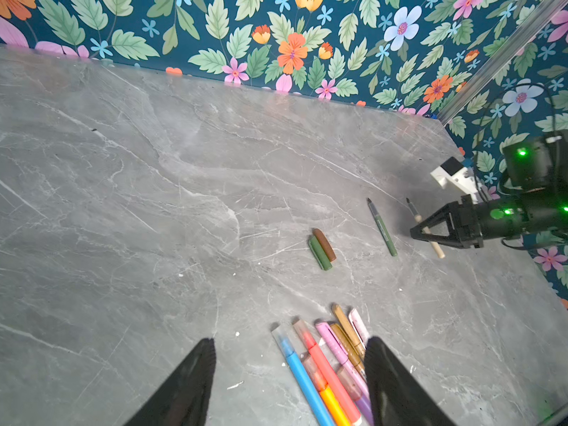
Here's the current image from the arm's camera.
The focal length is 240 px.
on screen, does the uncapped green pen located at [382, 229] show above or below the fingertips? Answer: above
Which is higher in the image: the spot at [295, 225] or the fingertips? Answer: the spot at [295, 225]
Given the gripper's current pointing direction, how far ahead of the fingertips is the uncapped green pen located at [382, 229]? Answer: 34.3 centimetres
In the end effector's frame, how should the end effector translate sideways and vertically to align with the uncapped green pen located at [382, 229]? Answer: right 18.2 centimetres, down 14.3 centimetres
